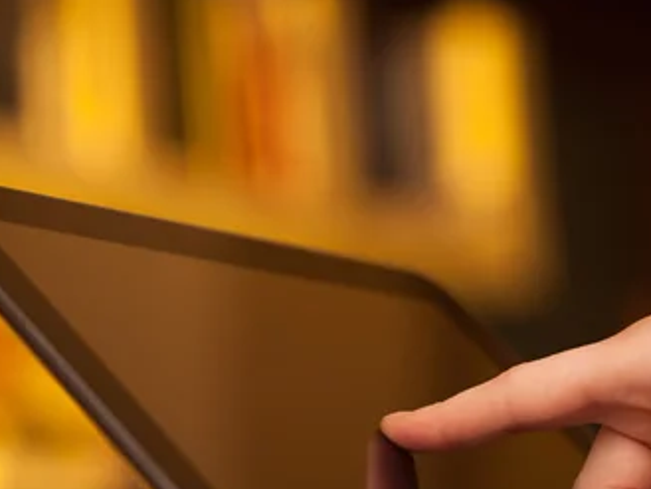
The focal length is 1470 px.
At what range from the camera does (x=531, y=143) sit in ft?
7.59

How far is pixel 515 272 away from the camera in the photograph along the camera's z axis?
7.46 feet

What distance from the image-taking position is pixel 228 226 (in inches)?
72.8

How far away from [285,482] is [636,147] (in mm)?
2075

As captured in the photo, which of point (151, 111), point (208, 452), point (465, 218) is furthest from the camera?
point (465, 218)

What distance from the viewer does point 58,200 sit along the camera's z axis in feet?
1.62

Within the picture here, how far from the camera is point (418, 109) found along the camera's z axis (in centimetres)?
215

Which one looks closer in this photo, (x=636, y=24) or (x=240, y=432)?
(x=240, y=432)

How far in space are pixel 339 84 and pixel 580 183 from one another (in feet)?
1.81

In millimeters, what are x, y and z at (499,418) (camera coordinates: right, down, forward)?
(62, 62, 521)

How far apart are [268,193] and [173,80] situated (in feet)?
0.74

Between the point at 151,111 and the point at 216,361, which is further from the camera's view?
the point at 151,111

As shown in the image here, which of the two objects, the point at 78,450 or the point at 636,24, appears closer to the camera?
the point at 78,450

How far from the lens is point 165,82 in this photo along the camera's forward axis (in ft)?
5.84

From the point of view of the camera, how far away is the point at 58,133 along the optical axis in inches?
67.2

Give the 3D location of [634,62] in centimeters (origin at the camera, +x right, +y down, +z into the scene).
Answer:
(51, -30, 242)

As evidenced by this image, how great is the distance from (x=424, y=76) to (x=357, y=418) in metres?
1.68

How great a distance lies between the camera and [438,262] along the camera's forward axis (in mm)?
2183

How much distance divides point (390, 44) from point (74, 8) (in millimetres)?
564

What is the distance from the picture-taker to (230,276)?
0.54m

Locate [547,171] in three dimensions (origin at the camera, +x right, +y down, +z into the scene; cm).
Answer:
(35, -12, 234)

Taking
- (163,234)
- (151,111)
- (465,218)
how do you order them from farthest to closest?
(465,218) > (151,111) > (163,234)

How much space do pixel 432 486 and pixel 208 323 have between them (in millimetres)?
116
